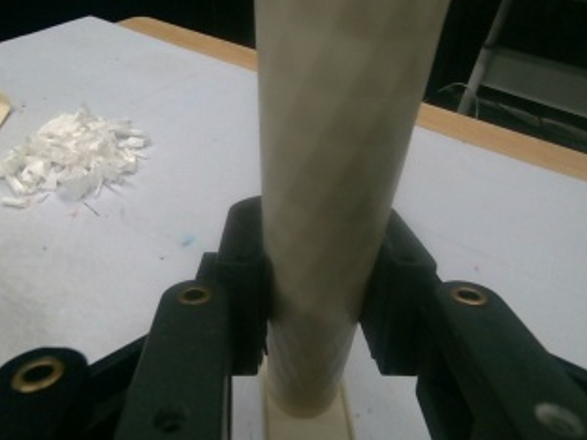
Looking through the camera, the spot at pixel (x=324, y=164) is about 65 mm away.
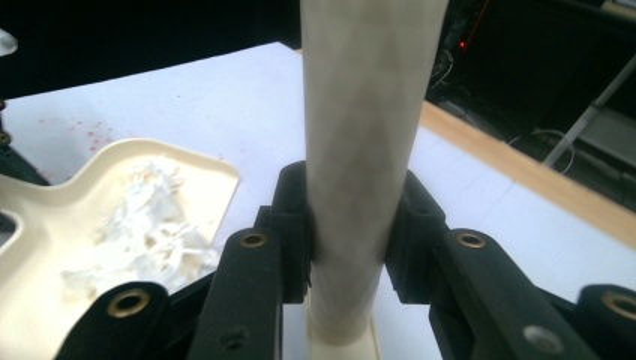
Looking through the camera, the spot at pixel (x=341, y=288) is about 98 mm away.
